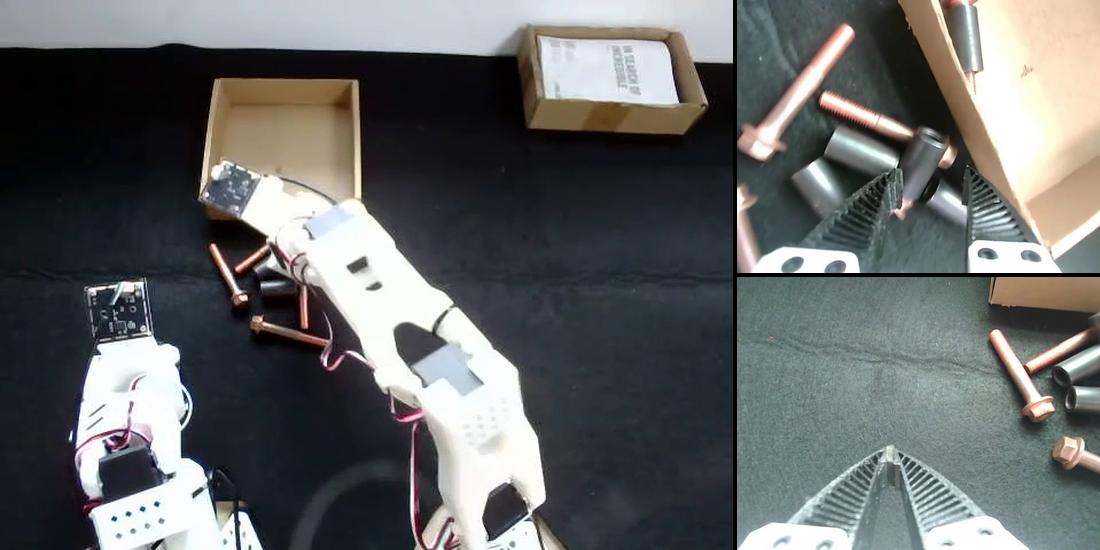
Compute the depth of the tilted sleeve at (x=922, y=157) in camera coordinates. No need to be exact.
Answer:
12 centimetres.
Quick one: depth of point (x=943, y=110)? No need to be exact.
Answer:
14 centimetres.
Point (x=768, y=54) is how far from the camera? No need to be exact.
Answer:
12 centimetres.
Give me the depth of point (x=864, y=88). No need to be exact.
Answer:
13 centimetres.
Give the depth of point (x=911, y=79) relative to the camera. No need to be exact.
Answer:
14 centimetres.
